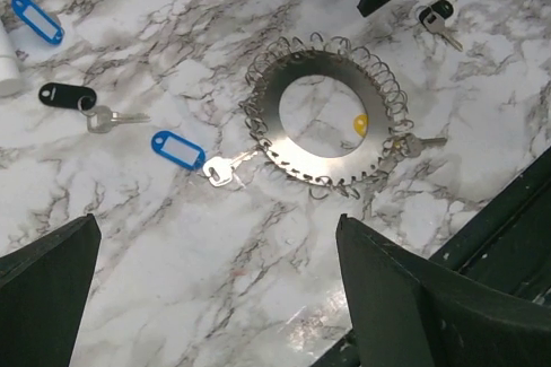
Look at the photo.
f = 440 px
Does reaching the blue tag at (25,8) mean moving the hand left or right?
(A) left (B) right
(A) left
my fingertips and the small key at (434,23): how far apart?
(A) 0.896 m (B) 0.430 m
(B) 0.430 m
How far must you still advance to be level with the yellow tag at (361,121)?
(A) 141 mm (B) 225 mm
(B) 225 mm
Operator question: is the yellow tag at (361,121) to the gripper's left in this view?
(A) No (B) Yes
(A) No
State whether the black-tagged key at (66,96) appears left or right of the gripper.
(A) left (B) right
(A) left
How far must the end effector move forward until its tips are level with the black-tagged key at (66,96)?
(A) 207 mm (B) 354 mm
(A) 207 mm
